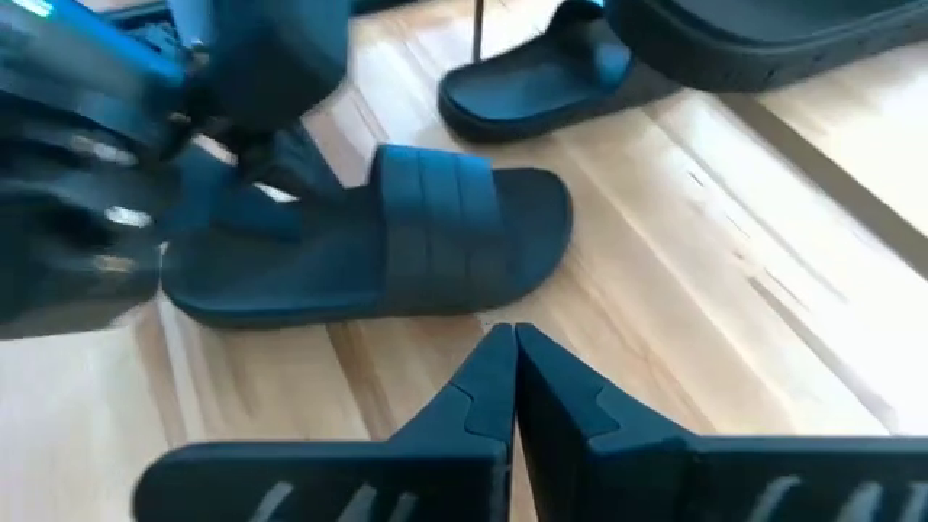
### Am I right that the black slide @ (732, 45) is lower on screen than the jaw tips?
no

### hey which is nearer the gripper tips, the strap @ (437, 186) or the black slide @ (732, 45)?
the black slide

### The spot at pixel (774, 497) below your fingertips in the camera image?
yes

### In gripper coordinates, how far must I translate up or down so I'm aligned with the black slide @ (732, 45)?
up 7.0 cm

